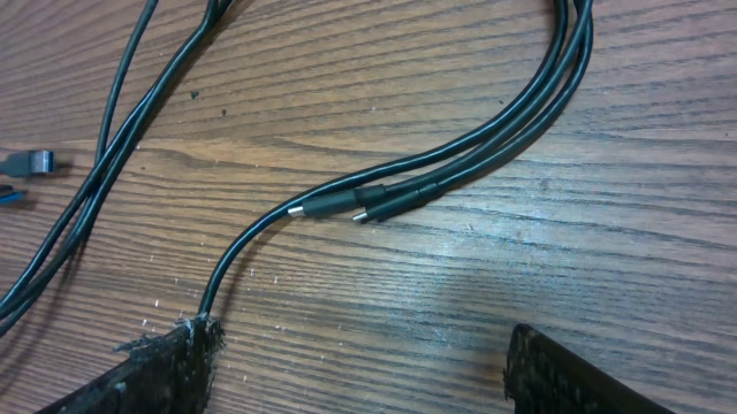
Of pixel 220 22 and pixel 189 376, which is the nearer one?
pixel 189 376

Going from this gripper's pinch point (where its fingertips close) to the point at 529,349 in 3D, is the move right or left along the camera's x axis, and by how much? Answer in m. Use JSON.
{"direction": "right", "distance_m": 0.037}

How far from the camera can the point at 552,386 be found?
7.4 centimetres

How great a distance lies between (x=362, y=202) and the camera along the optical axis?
157mm

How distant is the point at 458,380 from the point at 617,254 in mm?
72

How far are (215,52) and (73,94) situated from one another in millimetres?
106

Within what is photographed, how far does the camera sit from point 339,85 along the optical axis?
0.178 m

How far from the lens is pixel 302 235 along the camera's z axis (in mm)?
166

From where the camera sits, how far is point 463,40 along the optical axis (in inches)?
6.51

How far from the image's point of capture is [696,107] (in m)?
0.133

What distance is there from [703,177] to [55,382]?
29.5 centimetres

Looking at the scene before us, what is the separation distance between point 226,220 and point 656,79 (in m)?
0.189

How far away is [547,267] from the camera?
13.5 centimetres

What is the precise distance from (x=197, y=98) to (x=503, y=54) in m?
0.157

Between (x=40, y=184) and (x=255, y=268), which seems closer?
(x=255, y=268)

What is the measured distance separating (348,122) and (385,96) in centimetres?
2.1

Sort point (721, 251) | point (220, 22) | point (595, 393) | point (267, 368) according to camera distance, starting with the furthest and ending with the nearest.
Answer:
point (220, 22) → point (267, 368) → point (721, 251) → point (595, 393)

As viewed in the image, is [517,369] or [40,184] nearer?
[517,369]

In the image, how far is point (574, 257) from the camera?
133mm

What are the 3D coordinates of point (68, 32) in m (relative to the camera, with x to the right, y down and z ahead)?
(-0.201, -0.117, 0.250)

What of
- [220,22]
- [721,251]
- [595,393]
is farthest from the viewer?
[220,22]

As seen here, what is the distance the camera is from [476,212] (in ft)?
0.482

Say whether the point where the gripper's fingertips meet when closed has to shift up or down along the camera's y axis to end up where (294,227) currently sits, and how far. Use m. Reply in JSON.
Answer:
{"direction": "up", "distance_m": 0.025}

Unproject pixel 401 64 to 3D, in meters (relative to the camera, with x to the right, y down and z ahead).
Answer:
(0.016, -0.065, 0.171)

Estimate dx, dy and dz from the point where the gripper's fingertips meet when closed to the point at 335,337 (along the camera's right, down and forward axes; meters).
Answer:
(-0.012, 0.019, 0.056)

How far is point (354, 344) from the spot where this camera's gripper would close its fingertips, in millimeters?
58

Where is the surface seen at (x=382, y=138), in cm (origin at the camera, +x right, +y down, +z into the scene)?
(0.8, -2.9, 16.5)
